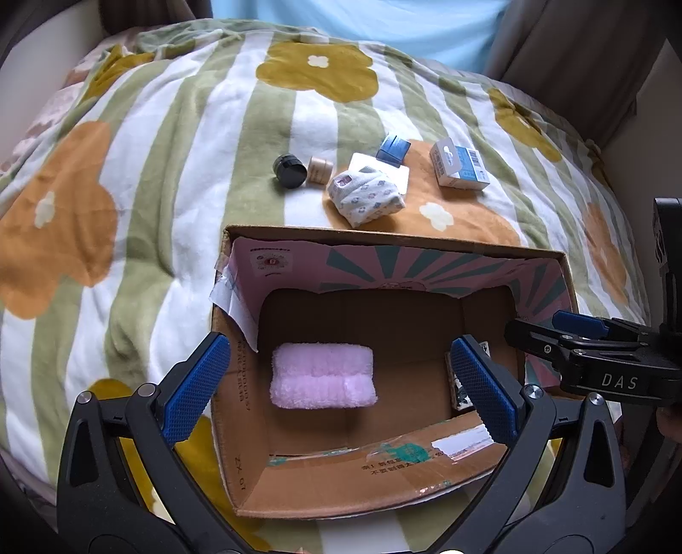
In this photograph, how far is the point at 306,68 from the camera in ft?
1.384

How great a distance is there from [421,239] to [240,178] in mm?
242

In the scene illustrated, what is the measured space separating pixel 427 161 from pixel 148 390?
0.411 meters

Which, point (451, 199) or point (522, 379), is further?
point (451, 199)

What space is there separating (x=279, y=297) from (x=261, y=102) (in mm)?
301

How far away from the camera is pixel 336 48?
46.2 centimetres

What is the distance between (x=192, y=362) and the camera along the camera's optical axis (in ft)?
0.265

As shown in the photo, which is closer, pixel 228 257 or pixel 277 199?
pixel 228 257

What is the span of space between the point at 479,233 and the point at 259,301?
0.930ft

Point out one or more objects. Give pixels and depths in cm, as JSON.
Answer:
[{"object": "small blue box", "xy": [393, 149], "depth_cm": 32.3}, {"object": "folded pink towel", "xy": [324, 375], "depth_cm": 18.4}, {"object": "white-blue carton", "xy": [458, 166], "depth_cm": 32.3}, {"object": "open cardboard box", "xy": [384, 247], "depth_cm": 17.4}, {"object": "small beige jar", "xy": [320, 169], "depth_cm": 31.1}, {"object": "black jar", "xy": [290, 171], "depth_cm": 29.8}]

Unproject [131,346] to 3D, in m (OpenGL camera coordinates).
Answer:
(-0.203, -0.083, -0.184)

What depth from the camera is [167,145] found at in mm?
268

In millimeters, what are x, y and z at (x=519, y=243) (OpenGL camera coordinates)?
(264, 26, -323)

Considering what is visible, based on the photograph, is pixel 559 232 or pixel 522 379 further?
pixel 559 232

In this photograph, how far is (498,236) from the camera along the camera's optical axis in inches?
12.56

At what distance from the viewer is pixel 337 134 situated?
1.152 ft

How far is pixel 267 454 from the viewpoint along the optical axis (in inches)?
6.68

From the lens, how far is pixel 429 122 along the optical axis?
16.62 inches
